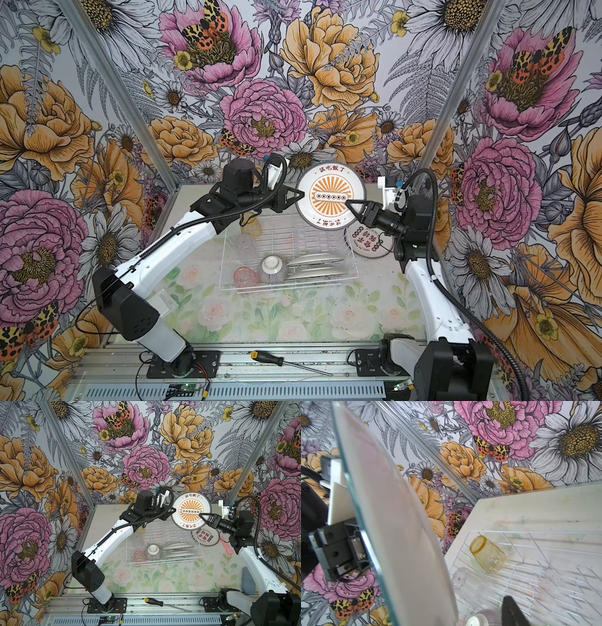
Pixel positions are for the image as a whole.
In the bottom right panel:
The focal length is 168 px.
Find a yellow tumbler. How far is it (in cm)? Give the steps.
Pixel: (488, 556)
Opposite edges: (478, 562), (496, 544)
Apparent span = sqrt((496 - 478)^2 + (562 - 544)^2) = 25 px
Physical span ≈ 7.4 cm
Depth = focal length * physical span / apparent span = 168 * 7.4 / 25 = 49.7 cm
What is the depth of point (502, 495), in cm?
87.3
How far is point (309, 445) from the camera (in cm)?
66.5
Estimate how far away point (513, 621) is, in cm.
7.3
